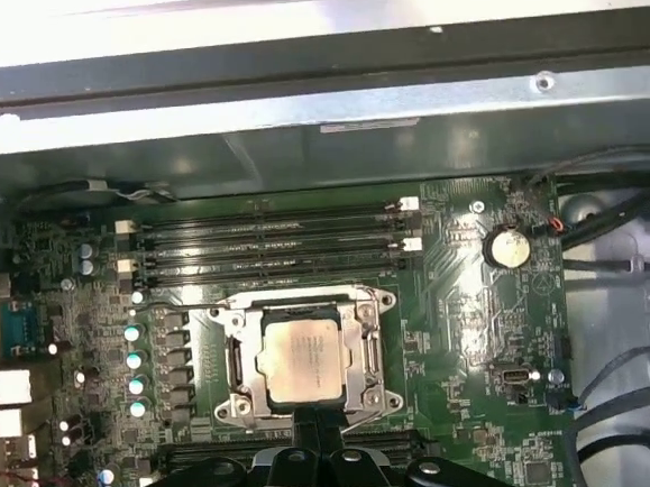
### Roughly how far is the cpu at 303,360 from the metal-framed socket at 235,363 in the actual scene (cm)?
3.7 cm

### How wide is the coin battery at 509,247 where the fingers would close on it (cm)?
2.4 cm

